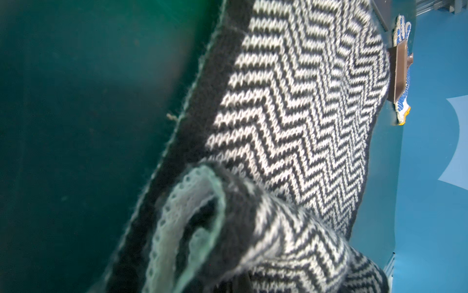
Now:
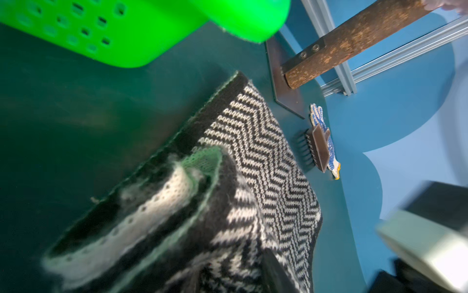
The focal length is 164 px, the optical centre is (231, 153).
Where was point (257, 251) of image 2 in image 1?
moved
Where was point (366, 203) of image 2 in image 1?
[426, 159]
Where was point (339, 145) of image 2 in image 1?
[413, 88]
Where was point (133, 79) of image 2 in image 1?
out of view
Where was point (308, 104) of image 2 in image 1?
[396, 14]
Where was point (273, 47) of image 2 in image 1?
out of view
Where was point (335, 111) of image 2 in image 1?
[424, 40]
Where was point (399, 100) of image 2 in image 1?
out of view
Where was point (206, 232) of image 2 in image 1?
moved
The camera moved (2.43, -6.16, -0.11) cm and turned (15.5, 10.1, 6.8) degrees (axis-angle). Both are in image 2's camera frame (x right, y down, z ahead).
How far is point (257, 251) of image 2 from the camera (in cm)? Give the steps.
Match in image 1: it moved, so can't triangulate
Estimated depth ≈ 7.1 cm
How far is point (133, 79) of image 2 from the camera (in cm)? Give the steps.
Match in image 1: out of view, so can't triangulate
Estimated depth ≈ 11.0 cm
